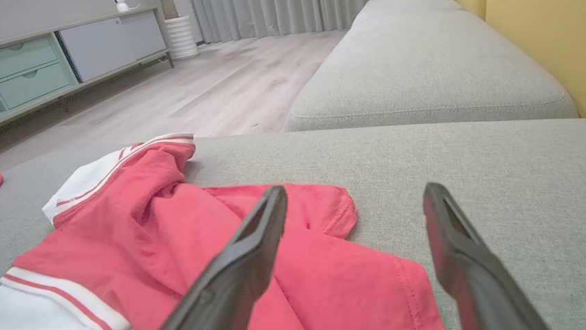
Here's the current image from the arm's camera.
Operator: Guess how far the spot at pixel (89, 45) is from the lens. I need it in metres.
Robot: 2.38 meters
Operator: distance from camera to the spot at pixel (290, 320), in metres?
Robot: 0.20 meters
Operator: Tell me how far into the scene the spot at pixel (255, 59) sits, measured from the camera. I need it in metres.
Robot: 2.91 meters
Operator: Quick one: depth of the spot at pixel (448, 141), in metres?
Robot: 0.37 meters
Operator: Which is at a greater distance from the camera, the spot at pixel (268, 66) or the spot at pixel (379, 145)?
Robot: the spot at pixel (268, 66)
